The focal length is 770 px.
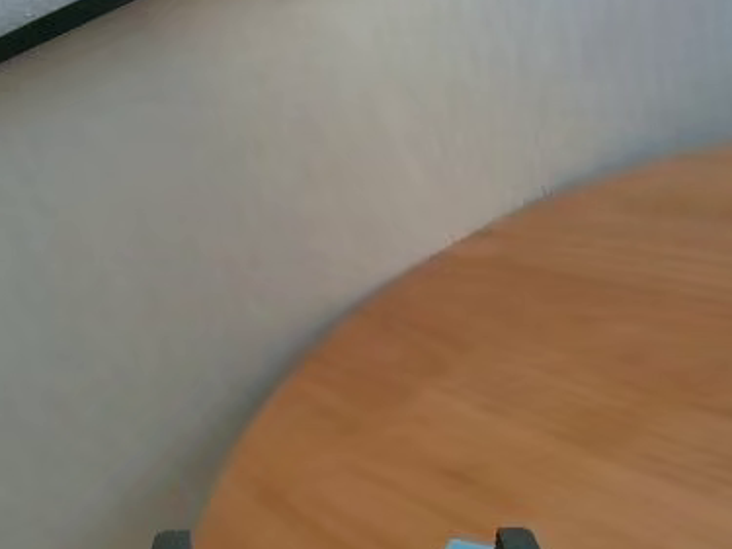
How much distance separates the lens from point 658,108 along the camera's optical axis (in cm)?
63.0

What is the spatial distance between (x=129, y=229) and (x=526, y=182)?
296 millimetres

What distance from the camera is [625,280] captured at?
0.467m

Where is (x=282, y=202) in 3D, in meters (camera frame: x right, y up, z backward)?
(-0.057, 0.047, -0.516)

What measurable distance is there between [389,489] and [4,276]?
0.265 metres

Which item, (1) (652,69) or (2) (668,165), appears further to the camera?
(1) (652,69)

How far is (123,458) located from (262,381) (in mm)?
112

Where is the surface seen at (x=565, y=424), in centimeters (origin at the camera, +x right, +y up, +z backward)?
(9.7, -7.4, -37.7)

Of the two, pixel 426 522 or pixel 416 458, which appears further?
pixel 416 458

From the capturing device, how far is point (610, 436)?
36.0 centimetres

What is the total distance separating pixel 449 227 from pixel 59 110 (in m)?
0.283

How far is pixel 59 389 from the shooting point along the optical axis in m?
0.484

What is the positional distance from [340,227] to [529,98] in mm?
168

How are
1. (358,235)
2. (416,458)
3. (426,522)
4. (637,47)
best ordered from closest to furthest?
1. (426,522)
2. (416,458)
3. (358,235)
4. (637,47)

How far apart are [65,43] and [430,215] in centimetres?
27.1

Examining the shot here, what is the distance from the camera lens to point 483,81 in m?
0.555

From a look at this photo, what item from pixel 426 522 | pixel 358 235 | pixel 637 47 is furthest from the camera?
pixel 637 47

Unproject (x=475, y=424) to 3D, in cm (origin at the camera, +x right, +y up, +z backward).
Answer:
(5.6, -7.8, -39.9)

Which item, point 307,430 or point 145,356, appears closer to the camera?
point 307,430

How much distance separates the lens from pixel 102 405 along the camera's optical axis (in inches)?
19.70

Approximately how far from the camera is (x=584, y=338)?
43.1 cm

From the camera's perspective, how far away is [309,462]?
413 millimetres

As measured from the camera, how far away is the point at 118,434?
51.1 cm
